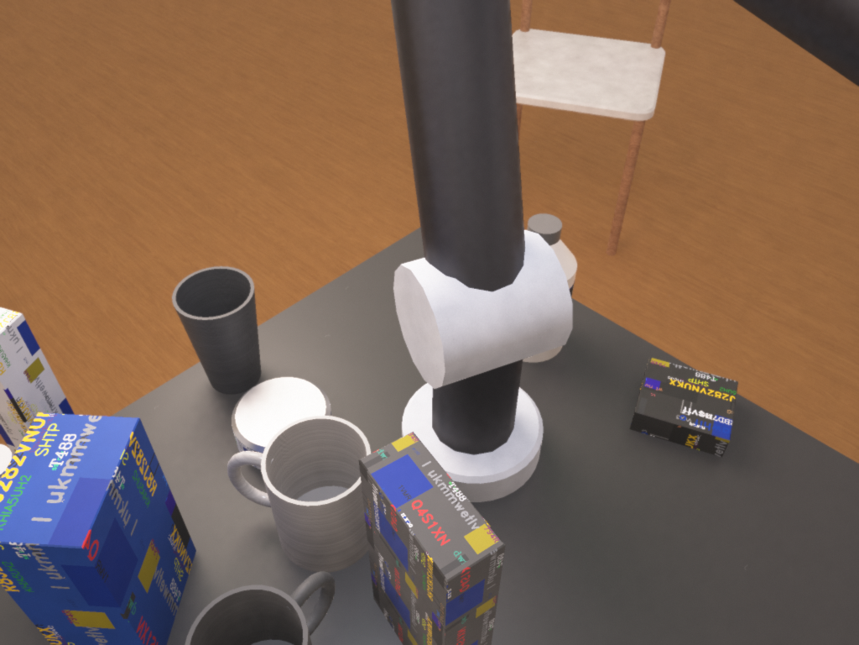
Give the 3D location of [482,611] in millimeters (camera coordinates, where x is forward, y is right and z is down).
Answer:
(433, 31, 169)

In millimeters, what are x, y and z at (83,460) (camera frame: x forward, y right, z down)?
(442, -206, 82)

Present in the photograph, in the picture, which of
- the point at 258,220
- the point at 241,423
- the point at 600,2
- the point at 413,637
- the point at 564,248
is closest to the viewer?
the point at 413,637

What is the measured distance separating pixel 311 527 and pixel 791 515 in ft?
1.271

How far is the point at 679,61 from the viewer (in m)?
3.090

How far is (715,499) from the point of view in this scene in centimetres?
61.5

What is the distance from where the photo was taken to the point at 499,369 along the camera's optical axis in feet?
1.764

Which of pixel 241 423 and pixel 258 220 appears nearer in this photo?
pixel 241 423

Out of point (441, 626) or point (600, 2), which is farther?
point (600, 2)

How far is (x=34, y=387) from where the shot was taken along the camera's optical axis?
0.548m

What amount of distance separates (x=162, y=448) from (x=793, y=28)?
57.0 cm

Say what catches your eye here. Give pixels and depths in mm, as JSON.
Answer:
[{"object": "cup", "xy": [222, 334], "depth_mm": 632}, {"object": "box", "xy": [685, 406], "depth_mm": 653}]

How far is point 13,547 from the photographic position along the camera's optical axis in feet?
1.329

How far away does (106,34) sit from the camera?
10.739 ft

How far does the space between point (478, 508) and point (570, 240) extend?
1698 millimetres

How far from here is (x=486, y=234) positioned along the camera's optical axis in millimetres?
476

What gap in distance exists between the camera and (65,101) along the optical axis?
2.833m

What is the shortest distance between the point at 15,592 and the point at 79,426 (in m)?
0.103
